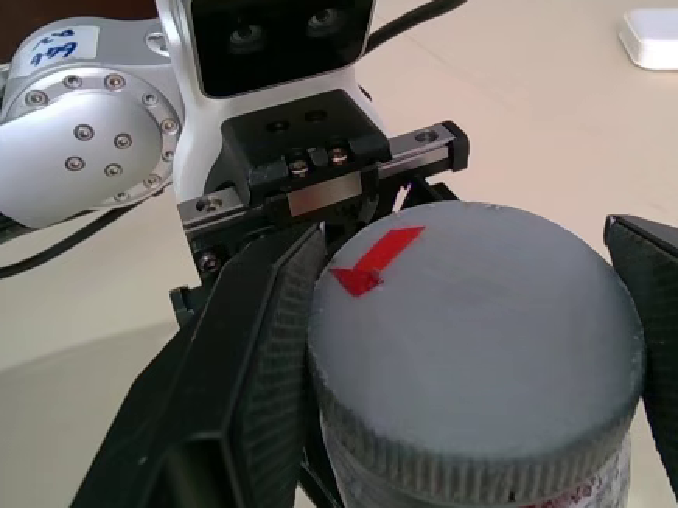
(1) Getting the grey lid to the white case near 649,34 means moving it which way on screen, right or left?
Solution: right
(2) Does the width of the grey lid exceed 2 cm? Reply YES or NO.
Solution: YES
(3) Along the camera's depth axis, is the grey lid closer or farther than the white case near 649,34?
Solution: closer
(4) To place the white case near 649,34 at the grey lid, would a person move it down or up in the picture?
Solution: down
